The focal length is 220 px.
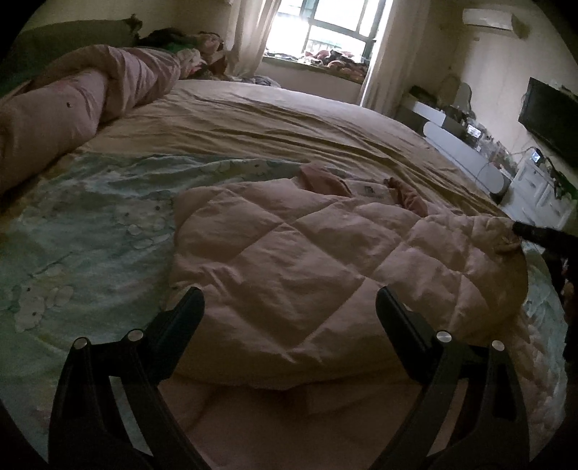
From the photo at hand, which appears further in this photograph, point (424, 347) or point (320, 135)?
point (320, 135)

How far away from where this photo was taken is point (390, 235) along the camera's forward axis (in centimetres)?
18.7

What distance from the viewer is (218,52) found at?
1.498m

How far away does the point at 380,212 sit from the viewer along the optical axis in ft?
0.705

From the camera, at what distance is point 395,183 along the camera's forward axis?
0.388 m

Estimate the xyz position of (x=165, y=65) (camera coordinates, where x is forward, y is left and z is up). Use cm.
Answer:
(60.1, 49.1, 65.6)

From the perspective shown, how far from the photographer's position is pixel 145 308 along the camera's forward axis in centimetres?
16.3

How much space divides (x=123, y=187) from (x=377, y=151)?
62.1cm

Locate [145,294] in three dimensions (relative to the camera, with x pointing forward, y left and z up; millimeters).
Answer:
(175, 138, -62)

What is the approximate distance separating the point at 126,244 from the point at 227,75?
2133 millimetres

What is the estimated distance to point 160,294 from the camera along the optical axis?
18.0 centimetres

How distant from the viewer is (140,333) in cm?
6.1

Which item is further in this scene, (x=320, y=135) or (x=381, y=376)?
(x=320, y=135)

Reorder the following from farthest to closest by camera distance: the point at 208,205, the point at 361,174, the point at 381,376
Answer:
1. the point at 361,174
2. the point at 208,205
3. the point at 381,376

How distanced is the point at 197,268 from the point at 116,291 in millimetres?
120

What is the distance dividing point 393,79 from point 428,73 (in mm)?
600

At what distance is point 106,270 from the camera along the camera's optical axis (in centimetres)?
18.1
